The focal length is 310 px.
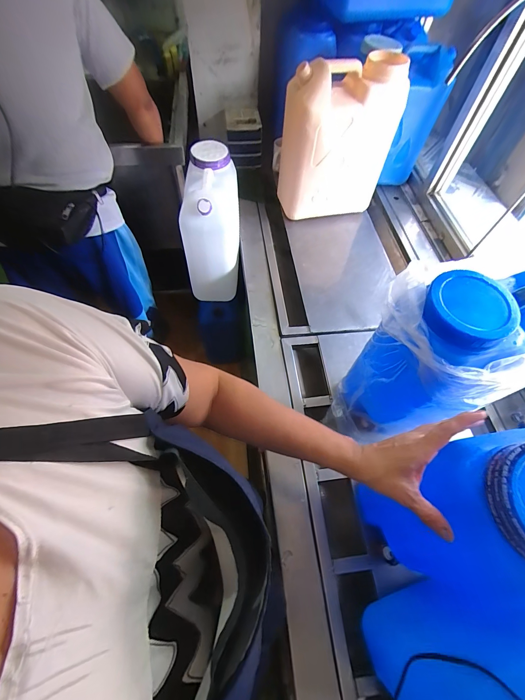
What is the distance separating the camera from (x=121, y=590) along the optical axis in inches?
6.96

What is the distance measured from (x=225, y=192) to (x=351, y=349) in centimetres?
64.3

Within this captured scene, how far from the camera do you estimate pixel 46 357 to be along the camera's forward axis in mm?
188

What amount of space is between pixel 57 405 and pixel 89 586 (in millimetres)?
98

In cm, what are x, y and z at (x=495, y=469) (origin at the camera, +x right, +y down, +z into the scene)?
(24.1, 12.3, 31.7)

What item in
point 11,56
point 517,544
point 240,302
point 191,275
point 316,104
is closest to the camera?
point 517,544

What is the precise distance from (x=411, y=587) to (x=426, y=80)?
1.531m

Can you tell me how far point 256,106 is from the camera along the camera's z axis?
1.275m

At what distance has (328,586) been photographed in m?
0.601

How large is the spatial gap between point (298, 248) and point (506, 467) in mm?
934

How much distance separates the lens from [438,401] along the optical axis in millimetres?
503

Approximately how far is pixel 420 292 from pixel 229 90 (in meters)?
1.273

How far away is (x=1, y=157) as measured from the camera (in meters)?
0.638

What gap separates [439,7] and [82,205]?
4.555ft

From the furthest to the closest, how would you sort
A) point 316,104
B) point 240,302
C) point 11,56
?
point 240,302 → point 316,104 → point 11,56

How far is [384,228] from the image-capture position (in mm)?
1264

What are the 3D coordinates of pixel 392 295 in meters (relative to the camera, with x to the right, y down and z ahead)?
(0.200, -0.084, 0.473)

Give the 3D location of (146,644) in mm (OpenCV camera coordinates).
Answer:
(-68, 174, 181)

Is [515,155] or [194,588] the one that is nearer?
[194,588]

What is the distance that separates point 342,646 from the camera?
0.560 meters

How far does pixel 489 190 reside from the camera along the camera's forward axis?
1380 mm

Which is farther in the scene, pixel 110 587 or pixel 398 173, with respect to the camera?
pixel 398 173

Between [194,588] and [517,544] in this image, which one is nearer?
[194,588]
